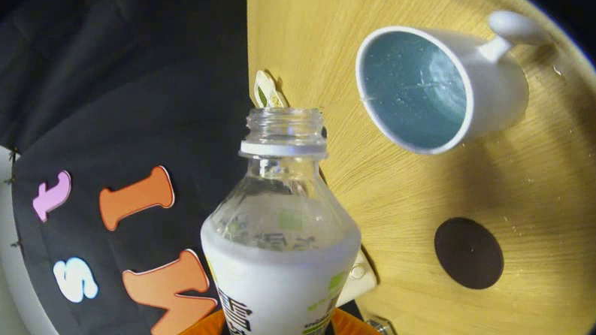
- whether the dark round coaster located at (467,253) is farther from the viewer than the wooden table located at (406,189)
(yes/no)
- No
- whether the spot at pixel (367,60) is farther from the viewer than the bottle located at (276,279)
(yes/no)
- Yes
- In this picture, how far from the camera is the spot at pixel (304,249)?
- 7.2 centimeters
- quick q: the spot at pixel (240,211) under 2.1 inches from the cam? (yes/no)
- No
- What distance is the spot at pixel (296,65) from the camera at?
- 49.4 centimeters
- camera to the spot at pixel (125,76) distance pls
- 86.6 centimeters
